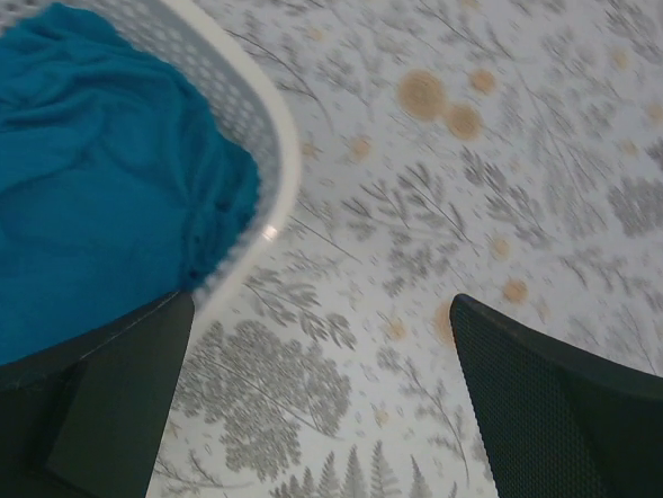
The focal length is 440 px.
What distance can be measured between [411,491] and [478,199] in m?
0.233

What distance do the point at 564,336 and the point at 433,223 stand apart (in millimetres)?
147

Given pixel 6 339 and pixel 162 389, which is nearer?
pixel 162 389

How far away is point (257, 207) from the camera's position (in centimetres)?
27.1

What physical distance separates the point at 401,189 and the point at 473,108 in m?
0.092

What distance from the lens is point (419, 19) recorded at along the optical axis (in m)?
0.353

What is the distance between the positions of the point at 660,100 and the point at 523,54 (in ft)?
0.446

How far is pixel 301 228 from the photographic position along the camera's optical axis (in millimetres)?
329

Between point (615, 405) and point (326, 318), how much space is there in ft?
0.881

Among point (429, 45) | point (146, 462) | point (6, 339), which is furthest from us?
point (429, 45)

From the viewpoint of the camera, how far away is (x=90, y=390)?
0.086 meters

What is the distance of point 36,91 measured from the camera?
0.268 metres

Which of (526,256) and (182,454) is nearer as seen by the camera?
(182,454)

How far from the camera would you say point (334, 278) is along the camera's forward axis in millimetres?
332

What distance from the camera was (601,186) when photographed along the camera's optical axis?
14.89 inches

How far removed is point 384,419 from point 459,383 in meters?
0.066

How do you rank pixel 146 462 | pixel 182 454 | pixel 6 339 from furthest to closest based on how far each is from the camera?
1. pixel 182 454
2. pixel 6 339
3. pixel 146 462

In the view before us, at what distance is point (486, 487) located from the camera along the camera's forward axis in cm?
34.9

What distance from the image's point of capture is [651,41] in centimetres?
39.3

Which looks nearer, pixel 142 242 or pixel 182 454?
pixel 142 242

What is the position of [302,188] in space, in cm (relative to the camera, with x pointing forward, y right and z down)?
(32.9, -2.2, -4.5)

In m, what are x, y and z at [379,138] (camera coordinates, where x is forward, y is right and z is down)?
(0.343, 0.037, -0.086)

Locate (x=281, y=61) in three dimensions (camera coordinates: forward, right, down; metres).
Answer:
(0.331, -0.037, -0.141)
